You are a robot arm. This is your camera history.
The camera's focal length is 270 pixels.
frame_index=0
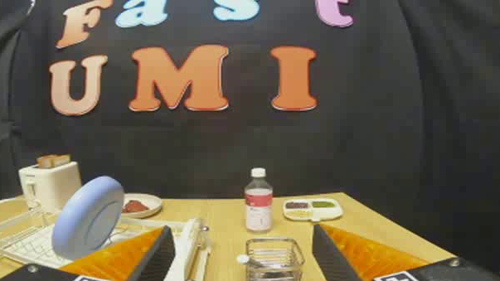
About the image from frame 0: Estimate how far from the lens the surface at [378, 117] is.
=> Roughly 88.6 centimetres.
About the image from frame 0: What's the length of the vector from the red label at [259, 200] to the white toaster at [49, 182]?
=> Roughly 57.3 centimetres.
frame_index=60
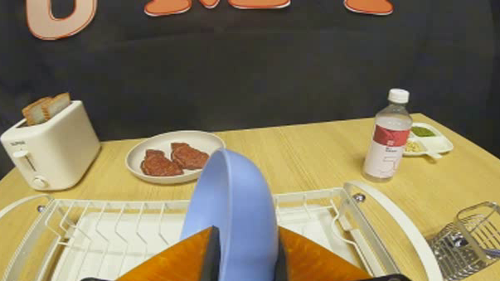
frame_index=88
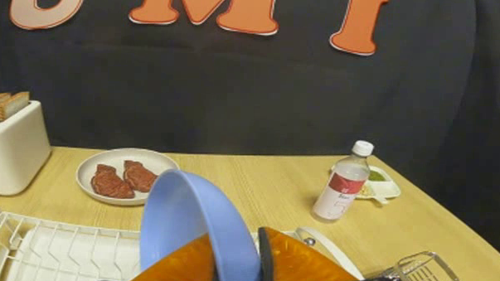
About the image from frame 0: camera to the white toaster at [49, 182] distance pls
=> Roughly 59.8 centimetres.
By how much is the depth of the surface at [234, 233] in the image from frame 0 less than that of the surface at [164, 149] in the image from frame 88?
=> 9.9 centimetres.
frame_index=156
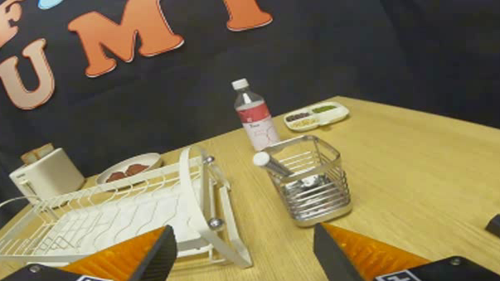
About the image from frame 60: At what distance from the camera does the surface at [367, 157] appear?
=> Roughly 42.6 centimetres.
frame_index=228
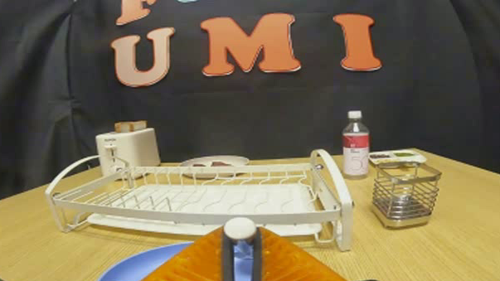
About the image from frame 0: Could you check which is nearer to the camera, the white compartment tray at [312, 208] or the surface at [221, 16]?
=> The white compartment tray at [312, 208].
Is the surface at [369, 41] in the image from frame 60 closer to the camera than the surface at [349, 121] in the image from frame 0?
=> Yes.
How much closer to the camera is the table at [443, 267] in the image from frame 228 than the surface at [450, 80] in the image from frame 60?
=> 47.6 centimetres.
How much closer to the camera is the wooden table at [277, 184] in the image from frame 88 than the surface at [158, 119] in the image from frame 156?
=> 25.3 centimetres.
